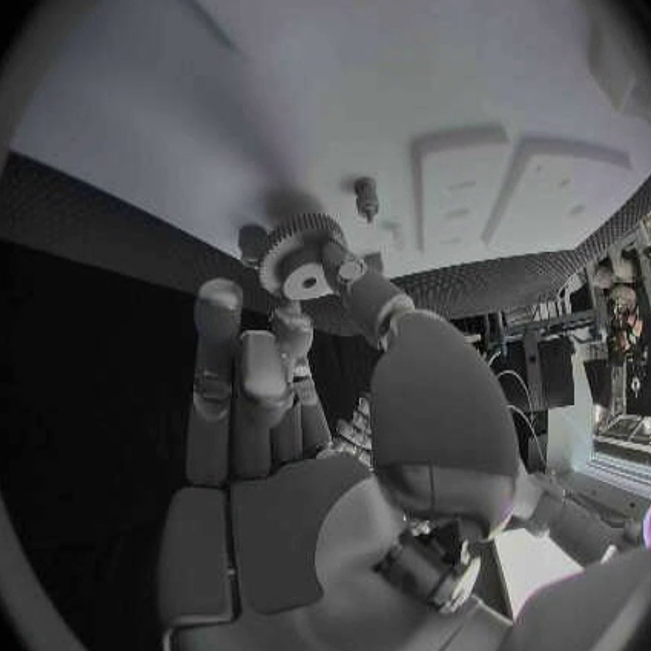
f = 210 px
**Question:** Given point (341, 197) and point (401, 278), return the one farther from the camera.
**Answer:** Point (401, 278) is further.

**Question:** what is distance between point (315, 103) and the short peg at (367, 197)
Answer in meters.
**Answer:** Around 0.052m.

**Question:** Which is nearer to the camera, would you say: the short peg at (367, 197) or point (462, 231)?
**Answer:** The short peg at (367, 197) is in front.

